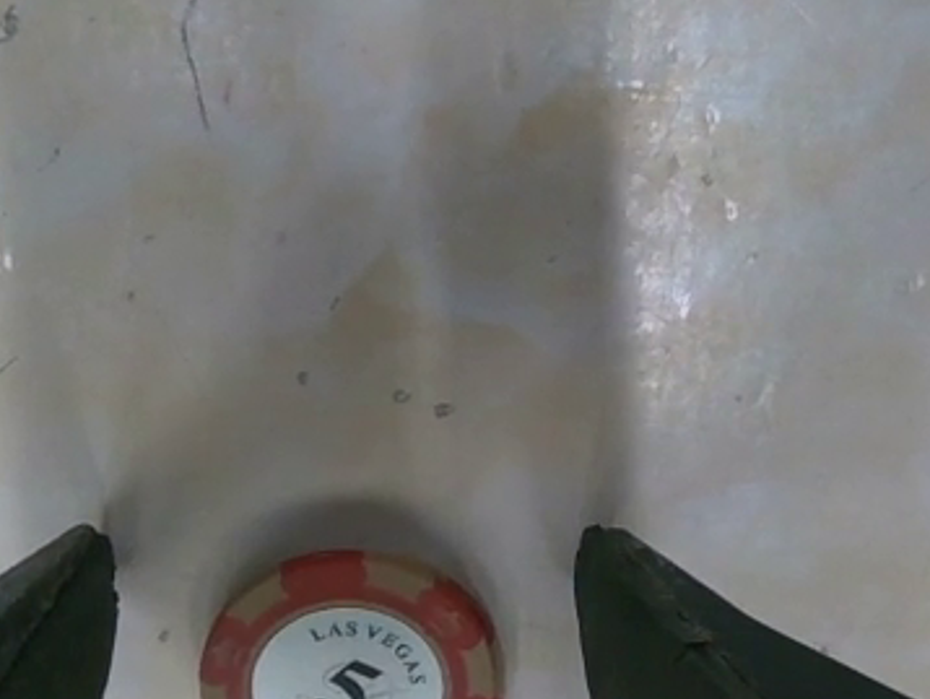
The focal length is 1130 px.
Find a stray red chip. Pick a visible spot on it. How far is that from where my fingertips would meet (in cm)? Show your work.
Where the fingertips would meet: at (350, 547), depth ≈ 14.9 cm
Stray red chip: at (351, 671), depth ≈ 15.3 cm
Ahead = object depth − fingertip depth = 15.3 − 14.9 = 0.4 cm
Right of the fingertips ≈ 0.0 cm
Down from the fingertips ≈ 1.8 cm
Total distance = √(ahead² + right² + down²) = √(0.4² + 0.0² + 1.8²) = 1.8 cm
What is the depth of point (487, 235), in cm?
13.7
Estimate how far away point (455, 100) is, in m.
0.131
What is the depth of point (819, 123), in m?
0.133
